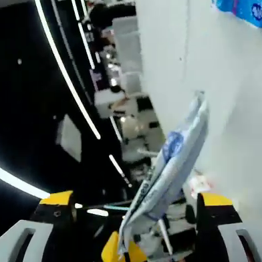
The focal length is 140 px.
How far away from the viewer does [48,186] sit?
7.317 feet

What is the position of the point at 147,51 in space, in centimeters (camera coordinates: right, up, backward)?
(8.7, 42.5, -67.3)

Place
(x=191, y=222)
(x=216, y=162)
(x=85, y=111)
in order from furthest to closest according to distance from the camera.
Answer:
(x=85, y=111) > (x=191, y=222) > (x=216, y=162)

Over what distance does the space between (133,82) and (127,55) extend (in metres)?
1.60

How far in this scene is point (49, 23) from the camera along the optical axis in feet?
9.51

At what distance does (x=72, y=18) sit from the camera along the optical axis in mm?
3764

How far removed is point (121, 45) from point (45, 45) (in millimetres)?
3262

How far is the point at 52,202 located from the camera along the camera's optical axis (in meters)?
0.08

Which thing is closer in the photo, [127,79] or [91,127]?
[127,79]

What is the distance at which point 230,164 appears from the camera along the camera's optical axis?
0.21 meters

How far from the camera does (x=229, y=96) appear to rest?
18.5cm

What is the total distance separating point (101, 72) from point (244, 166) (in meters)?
3.48

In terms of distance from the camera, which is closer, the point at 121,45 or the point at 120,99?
the point at 121,45

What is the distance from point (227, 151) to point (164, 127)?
1.796ft

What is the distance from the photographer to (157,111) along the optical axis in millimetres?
844

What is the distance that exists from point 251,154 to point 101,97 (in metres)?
3.85

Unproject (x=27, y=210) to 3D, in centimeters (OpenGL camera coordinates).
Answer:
(-158.6, -121.5, -148.2)

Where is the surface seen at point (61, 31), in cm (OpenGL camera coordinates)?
(-240.8, 344.0, -356.1)

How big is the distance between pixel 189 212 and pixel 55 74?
394.5 cm

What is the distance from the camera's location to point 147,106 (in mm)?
3432

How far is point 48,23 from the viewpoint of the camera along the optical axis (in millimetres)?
2836

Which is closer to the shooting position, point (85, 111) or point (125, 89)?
point (125, 89)

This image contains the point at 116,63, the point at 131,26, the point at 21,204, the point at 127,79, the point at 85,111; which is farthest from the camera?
the point at 85,111
